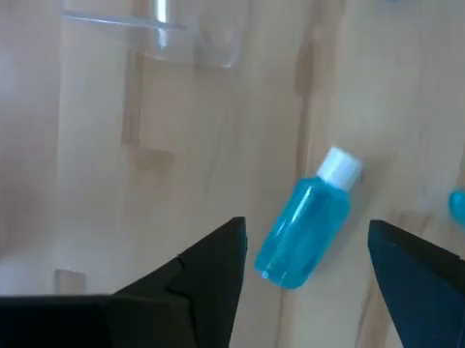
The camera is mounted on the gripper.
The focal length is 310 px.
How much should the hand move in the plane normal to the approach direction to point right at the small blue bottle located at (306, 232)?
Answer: 0.004 metres right / 0.033 metres down
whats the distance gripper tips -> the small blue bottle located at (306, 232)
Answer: 0.065 metres
